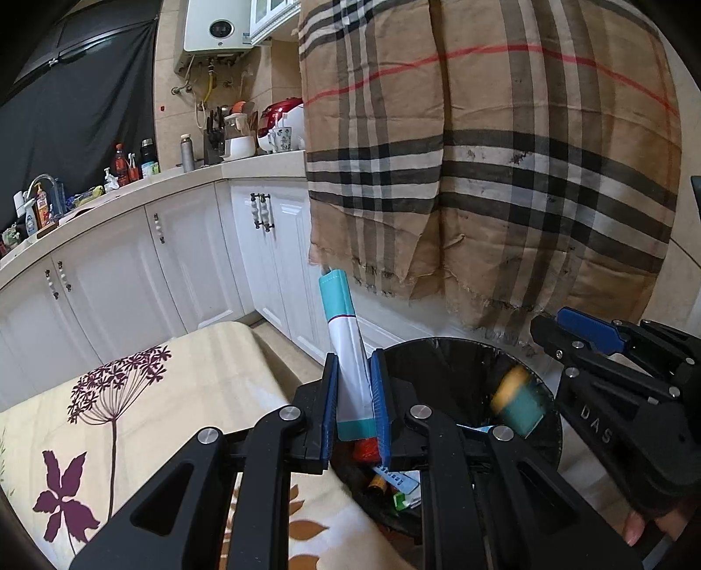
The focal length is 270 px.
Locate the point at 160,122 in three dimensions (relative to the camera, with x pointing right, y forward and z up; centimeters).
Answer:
(-104.5, 93.4, 92.8)

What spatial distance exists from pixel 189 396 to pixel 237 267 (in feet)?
3.225

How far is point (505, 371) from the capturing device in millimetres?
324

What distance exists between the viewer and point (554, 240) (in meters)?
0.232

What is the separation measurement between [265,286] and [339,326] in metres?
0.946

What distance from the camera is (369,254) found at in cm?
44.2

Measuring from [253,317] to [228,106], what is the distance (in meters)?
1.167

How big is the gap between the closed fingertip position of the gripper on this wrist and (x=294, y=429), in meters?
0.062

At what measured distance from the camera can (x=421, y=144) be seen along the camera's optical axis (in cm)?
29.1

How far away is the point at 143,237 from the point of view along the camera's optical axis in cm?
73.8

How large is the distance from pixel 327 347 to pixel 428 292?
516 millimetres

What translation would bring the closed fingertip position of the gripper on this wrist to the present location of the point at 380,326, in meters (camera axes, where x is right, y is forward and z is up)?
(0.059, 0.475, -0.037)

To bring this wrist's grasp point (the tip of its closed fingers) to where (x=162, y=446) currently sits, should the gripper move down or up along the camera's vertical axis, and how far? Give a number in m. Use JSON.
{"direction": "down", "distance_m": 0.088}

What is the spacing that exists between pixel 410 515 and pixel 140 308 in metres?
1.093

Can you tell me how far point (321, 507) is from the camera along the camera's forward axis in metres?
0.126

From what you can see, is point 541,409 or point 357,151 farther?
point 357,151

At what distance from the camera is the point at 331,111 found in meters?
0.369

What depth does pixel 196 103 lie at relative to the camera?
101.0 cm

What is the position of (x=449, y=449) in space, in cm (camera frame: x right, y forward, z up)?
(2.5, 5.9, -4.1)

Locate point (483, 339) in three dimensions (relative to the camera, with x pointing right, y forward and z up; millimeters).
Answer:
(191, 365, -67)

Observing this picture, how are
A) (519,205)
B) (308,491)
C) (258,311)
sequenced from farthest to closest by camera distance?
(258,311)
(519,205)
(308,491)

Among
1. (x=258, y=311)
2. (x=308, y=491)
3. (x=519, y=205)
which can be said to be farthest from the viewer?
(x=258, y=311)

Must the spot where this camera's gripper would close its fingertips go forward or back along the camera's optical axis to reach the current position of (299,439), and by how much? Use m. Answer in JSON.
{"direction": "back", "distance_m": 0.061}

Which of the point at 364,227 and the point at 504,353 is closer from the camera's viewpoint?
the point at 504,353

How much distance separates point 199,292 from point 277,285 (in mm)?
389

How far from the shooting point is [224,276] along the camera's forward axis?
1.064 m

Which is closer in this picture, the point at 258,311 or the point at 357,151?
the point at 357,151
